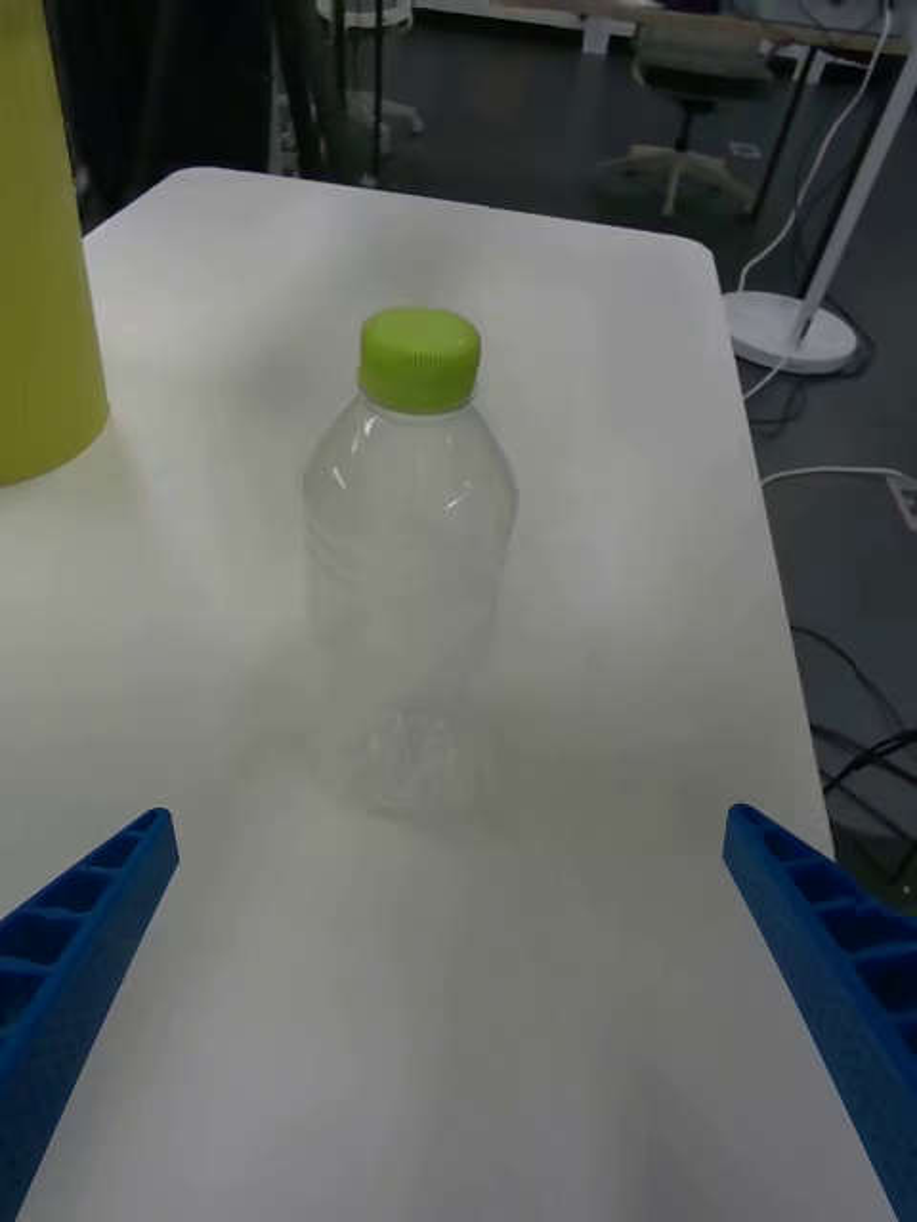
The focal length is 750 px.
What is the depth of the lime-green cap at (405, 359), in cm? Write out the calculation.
Physical span ≈ 2.9 cm
Edge pixels: (362, 358), (478, 363)
Apparent span = √((478 - 362)² + (363 - 358)²) = 116 px
Distance = focal length × physical span / apparent span = 750 × 2.9 / 116 = 18.8 cm
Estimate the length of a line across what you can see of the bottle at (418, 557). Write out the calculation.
Physical span ≈ 6.0 cm
Edge pixels: (307, 560), (504, 556)
Apparent span = √((504 - 307)² + (560 - 556)²) = 197 px
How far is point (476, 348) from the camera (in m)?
0.187
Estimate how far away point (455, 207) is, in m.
0.827
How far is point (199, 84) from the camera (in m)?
1.198
